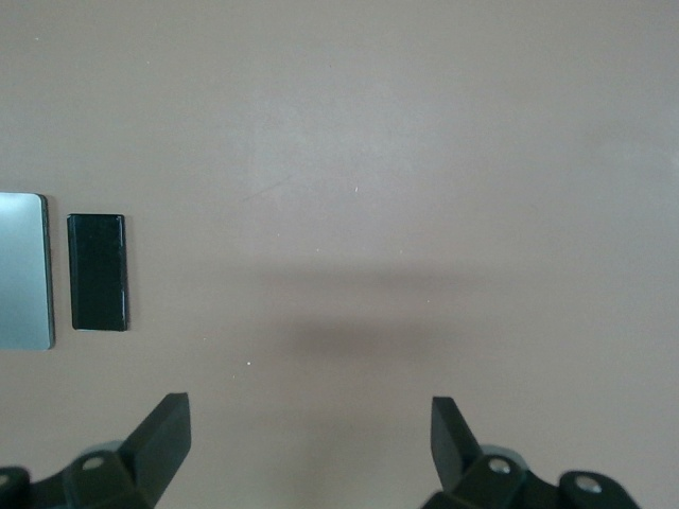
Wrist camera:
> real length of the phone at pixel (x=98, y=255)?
~15.7 centimetres.
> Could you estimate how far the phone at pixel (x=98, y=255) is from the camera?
~54.2 centimetres.
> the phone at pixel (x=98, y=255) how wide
~7.6 centimetres.
